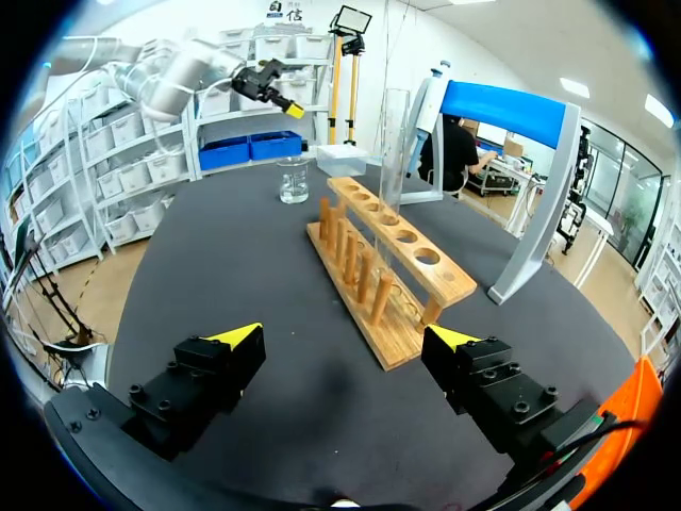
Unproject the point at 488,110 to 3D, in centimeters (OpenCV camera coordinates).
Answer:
(20.7, -19.8, 22.7)

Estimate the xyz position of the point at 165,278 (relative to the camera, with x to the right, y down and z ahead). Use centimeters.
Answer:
(-25.6, 4.3, 24.3)

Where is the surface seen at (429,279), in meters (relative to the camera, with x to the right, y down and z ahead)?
(0.060, 0.022, 0.151)

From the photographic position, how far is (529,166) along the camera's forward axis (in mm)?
1286

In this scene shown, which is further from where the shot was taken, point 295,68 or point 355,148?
point 295,68

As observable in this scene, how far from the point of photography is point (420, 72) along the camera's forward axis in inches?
83.50

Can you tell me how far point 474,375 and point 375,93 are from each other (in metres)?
2.750

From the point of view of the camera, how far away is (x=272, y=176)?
58.0 centimetres

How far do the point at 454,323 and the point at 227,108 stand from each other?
190.7cm

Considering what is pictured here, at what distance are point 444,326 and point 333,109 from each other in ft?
5.888

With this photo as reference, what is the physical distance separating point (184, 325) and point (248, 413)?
12.5 centimetres

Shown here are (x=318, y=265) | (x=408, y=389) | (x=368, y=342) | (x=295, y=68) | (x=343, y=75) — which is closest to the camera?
(x=408, y=389)

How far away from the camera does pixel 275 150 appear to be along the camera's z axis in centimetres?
159.5

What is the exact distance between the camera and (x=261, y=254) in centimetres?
30.0

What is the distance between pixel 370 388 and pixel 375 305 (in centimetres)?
7.4

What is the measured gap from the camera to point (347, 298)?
23.2cm

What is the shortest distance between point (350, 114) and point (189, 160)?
57.23 inches

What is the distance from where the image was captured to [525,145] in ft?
11.753

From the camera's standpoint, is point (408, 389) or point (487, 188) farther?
point (487, 188)

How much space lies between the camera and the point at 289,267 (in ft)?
0.927

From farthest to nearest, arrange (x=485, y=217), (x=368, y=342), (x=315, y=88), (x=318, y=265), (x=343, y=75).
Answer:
(x=343, y=75), (x=315, y=88), (x=485, y=217), (x=318, y=265), (x=368, y=342)

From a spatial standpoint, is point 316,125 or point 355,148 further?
point 316,125

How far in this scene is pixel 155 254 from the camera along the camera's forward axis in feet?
0.922
